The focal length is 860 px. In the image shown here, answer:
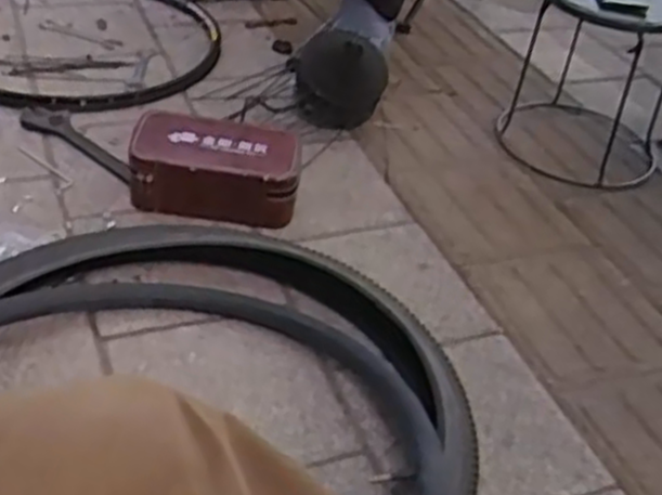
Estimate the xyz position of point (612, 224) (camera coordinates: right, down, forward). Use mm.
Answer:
(425, -34, 1298)

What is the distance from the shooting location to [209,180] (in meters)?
1.17

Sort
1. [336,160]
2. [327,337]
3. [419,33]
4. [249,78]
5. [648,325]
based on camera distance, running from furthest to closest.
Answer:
[419,33]
[249,78]
[336,160]
[648,325]
[327,337]

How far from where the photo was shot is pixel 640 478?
932mm

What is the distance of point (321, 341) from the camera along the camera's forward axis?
102.6cm

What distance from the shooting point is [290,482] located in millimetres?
540

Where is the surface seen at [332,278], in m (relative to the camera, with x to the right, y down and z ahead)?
(0.001, 0.039, 1.074)

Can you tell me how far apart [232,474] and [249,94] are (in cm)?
102.6

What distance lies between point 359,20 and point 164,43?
37.1cm

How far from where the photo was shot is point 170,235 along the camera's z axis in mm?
1116

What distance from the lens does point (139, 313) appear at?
41.40 inches

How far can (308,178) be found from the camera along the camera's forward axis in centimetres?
128.1

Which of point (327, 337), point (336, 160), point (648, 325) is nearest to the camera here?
point (327, 337)

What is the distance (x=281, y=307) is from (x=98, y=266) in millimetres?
236

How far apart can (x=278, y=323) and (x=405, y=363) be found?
162 millimetres

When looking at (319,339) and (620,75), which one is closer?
(319,339)

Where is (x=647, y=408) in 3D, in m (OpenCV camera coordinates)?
(0.372, 0.190, 1.018)

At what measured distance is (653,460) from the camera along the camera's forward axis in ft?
3.12

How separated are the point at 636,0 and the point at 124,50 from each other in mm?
888

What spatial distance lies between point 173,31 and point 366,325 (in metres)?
0.86

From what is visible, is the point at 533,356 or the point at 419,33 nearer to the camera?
the point at 533,356

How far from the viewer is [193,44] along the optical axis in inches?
63.53

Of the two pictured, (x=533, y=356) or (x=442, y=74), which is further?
(x=442, y=74)
